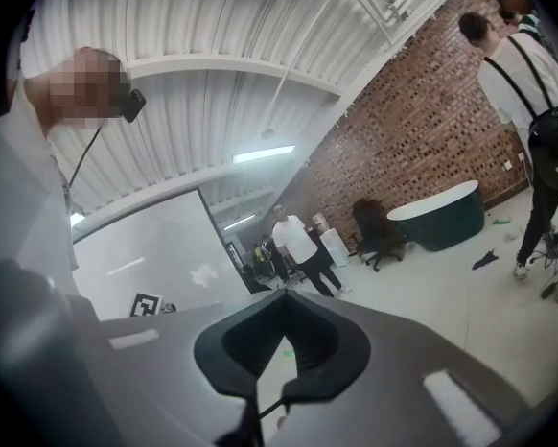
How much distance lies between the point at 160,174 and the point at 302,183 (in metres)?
2.773

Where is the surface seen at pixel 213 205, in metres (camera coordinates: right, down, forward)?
(-1.646, -0.439, 3.467)

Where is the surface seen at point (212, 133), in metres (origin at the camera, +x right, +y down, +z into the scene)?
(-0.897, -1.180, 1.658)

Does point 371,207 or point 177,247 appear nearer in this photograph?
point 177,247

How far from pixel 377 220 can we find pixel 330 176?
1.205 metres

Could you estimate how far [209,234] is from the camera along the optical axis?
28.11 inches

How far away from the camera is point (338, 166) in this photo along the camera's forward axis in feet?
7.855

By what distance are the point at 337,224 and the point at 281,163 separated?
2.003 m

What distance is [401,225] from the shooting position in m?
1.434

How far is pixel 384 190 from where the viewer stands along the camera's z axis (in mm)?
1915

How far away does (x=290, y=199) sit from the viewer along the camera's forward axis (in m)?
3.932

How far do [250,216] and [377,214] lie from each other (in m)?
3.772

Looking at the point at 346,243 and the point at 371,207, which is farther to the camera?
the point at 346,243

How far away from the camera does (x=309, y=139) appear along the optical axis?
8.627 ft

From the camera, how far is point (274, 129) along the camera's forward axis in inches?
86.91

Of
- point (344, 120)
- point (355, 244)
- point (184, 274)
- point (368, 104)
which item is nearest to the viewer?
point (184, 274)

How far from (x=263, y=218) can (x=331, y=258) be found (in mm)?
2571

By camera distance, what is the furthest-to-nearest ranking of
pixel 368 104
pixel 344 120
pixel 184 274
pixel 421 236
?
pixel 344 120, pixel 368 104, pixel 421 236, pixel 184 274

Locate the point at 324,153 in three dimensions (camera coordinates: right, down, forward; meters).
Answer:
(0.854, -1.326, 2.507)

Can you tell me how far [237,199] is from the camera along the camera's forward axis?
376.0 cm

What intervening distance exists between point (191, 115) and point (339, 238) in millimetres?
3191

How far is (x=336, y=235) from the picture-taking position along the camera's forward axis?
9.507ft
